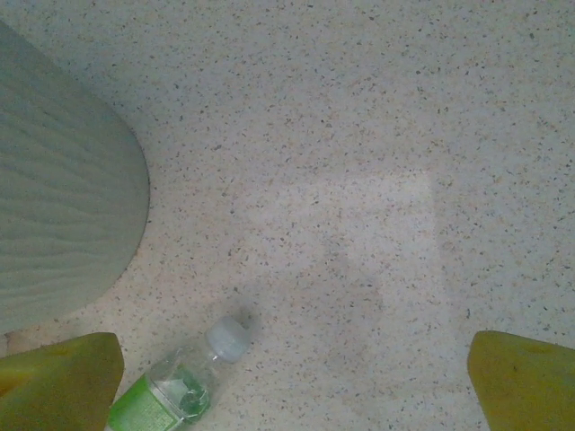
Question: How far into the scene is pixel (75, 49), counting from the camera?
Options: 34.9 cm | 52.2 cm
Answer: 34.9 cm

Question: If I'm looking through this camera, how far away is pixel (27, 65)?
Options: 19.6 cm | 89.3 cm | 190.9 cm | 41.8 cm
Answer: 19.6 cm

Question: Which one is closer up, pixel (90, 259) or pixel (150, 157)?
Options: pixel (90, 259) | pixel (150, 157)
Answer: pixel (90, 259)

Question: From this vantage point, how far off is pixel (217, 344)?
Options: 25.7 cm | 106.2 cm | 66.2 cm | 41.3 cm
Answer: 25.7 cm

